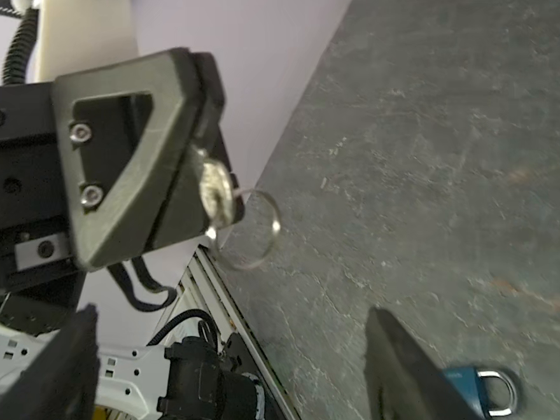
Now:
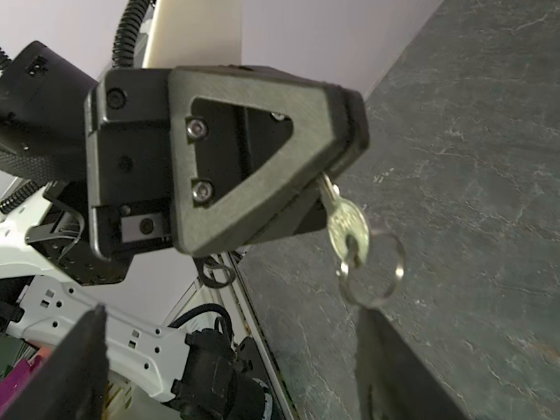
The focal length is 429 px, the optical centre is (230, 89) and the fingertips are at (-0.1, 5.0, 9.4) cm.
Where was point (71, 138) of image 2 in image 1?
out of view
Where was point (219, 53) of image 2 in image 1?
[109, 59]
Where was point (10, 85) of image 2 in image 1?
out of view
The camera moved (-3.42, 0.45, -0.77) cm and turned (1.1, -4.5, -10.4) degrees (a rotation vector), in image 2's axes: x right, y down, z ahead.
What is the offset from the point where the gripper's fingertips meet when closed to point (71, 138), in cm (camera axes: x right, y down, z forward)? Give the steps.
Same point in image 1: out of view, so can't triangulate
Depth by eye ≈ 22.6 cm
Right of the camera ≈ -8.4 cm
Down from the camera ≈ 2.4 cm
From the fingertips = (right, down, depth) - fingertips = (-8.4, 2.4, 22.6) - (-0.1, 5.0, 9.4) = (-8.3, -2.6, 13.2) cm
Would closing now pinch that exact spot? no
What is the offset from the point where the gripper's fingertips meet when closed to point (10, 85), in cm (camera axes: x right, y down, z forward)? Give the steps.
Same point in image 1: out of view, so can't triangulate
Depth by eye ≈ 21.8 cm
Right of the camera = (x - centre x) * depth / focal length = (10 - 230) * 21.8 / 429 = -11.2 cm
Down from the camera = (y - centre y) * depth / focal length = (85 - 89) * 21.8 / 429 = -0.2 cm
From the fingertips = (right, down, depth) - fingertips = (-11.2, -0.2, 21.8) - (-0.1, 5.0, 9.4) = (-11.1, -5.2, 12.4) cm
Would closing now pinch that exact spot? no
